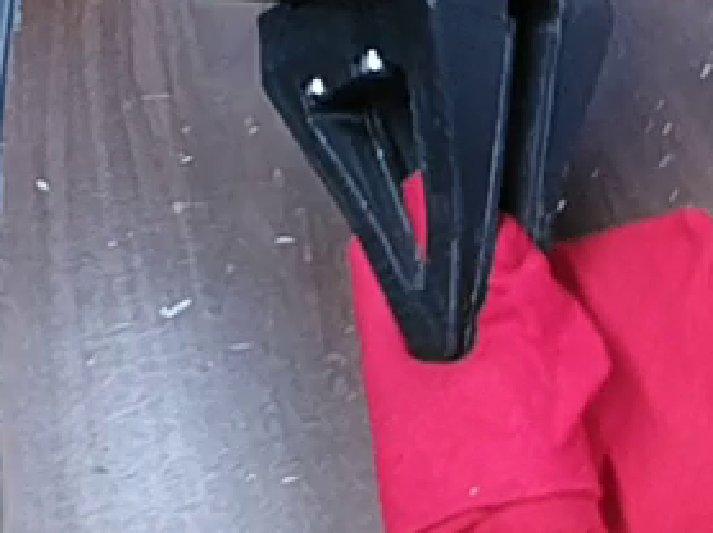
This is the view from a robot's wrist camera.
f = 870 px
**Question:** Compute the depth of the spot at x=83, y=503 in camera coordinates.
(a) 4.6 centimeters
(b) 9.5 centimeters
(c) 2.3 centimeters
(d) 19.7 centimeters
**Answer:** d

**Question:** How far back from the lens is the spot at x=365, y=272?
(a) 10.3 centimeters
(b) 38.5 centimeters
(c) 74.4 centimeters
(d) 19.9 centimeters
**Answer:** d

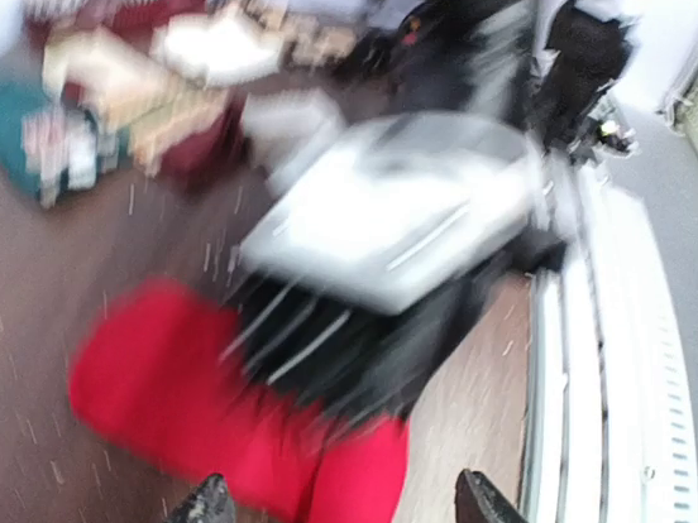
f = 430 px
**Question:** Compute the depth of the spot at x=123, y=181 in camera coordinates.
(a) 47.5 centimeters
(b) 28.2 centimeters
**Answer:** b

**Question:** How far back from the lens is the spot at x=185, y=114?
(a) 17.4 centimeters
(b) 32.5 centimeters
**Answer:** b

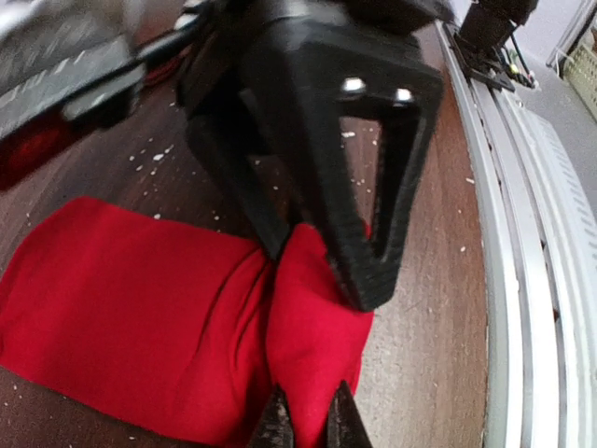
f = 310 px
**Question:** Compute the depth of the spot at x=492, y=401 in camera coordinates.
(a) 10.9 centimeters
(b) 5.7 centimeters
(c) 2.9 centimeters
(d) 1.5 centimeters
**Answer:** a

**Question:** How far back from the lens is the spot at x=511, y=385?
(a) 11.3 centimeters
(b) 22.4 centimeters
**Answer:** a

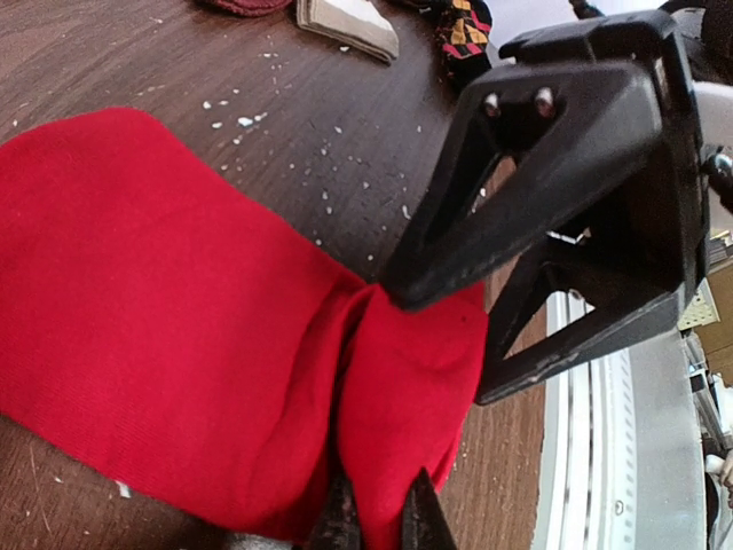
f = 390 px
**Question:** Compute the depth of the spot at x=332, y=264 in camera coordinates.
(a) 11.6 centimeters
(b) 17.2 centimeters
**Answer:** a

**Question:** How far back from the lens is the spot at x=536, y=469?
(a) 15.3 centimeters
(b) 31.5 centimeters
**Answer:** a

